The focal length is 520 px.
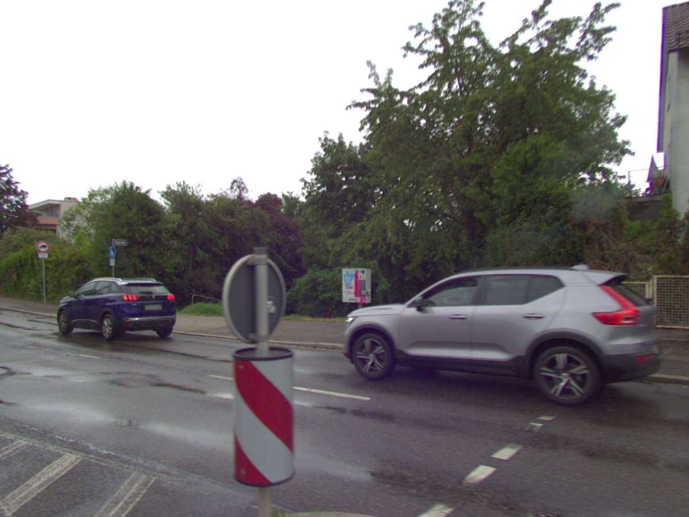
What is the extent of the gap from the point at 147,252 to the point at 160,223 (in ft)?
6.20

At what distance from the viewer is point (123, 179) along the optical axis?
25.6 m

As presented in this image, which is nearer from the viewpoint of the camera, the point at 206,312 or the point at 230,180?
the point at 206,312

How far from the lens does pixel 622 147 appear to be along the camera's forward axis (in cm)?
1644

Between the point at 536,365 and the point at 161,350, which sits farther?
the point at 161,350

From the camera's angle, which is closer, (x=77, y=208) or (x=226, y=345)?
(x=226, y=345)

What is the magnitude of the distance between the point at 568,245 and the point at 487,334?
663 cm

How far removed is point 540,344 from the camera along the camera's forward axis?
6.40m

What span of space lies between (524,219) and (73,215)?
185 feet

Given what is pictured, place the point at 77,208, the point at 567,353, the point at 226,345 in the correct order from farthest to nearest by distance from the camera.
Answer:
the point at 77,208
the point at 226,345
the point at 567,353

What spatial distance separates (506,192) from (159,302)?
9.50 metres

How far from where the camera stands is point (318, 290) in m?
28.9

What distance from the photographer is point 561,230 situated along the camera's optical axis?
12.5 metres

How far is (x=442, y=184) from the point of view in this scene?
54.4ft

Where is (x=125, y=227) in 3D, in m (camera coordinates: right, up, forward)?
(-10.99, 1.52, 25.23)

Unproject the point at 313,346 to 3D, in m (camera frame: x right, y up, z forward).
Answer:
(-0.71, -1.95, 11.69)

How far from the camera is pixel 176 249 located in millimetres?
27075

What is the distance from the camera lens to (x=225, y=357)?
10150mm

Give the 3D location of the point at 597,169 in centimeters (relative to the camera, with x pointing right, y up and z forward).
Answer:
(840, 288, 1817)

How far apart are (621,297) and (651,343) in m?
0.57

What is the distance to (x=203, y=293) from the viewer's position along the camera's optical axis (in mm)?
28693

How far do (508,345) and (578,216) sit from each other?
6926 millimetres

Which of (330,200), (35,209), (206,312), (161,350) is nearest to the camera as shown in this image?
(161,350)
